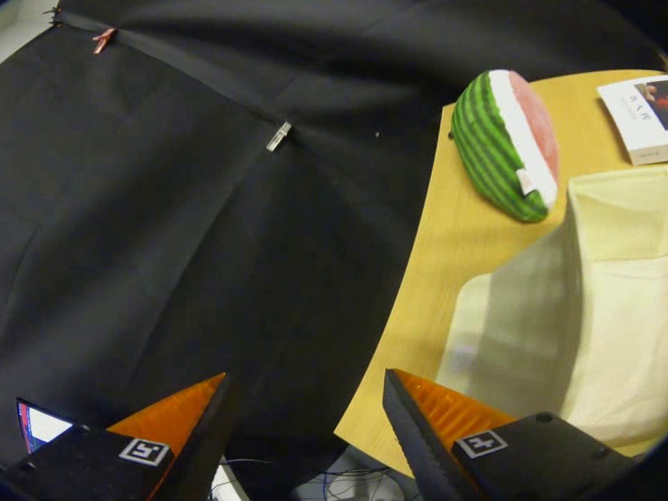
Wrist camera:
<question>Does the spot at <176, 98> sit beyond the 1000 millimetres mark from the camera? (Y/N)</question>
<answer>N</answer>
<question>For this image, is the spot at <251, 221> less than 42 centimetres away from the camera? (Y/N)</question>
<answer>N</answer>
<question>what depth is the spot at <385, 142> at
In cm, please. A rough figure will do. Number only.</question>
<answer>85</answer>
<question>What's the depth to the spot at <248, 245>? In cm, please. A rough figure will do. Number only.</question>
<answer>78</answer>
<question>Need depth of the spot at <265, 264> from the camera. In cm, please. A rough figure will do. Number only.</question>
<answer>80</answer>
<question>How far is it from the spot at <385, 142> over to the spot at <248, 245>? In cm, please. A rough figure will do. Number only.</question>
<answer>54</answer>
